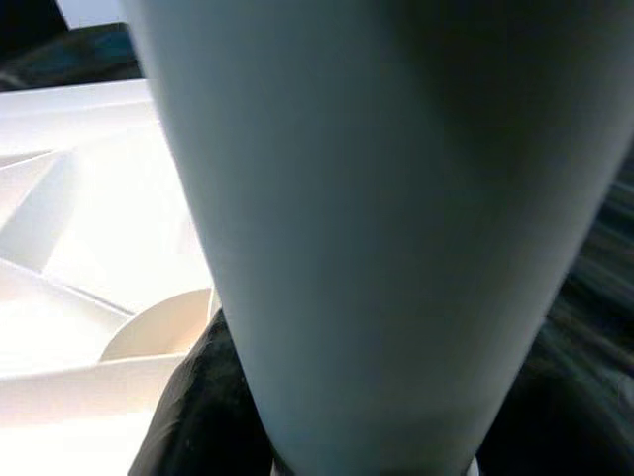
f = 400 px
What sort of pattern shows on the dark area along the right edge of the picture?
Blurry streaks
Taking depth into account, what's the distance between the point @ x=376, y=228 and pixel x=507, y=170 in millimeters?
~15 millimetres
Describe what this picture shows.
A large, blurry grey tapered object fills the middle of the view, with a bright white object with raised sides and dividers on the left and dark, streaky surroundings on the right.
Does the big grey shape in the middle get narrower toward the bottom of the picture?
Yes, it tapers toward the bottom.
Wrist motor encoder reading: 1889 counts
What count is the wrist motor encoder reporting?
The wrist motor encoder is reporting 1889 counts.
